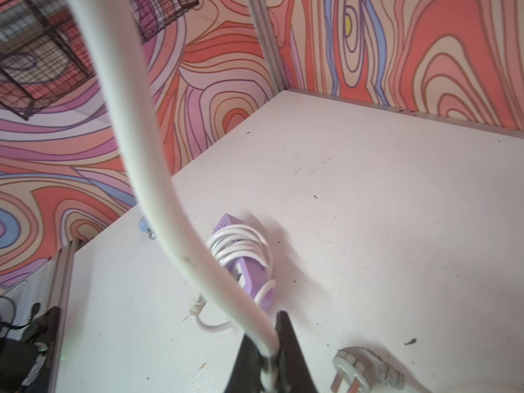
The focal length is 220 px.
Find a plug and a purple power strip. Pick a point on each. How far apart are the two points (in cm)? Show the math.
Plug: at (363, 369), depth ≈ 19.0 cm
Purple power strip: at (246, 267), depth ≈ 24.9 cm
Difference in the image plane ≈ 12.4 cm
Depth difference = 24.9 − 19.0 = 5.9 cm
Distance = √(difference in the image plane² + depth difference²) = √(12.4² + 5.9²) = 13.7 cm
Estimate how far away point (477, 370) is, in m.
0.183
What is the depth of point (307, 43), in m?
0.553
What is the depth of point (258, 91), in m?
0.697
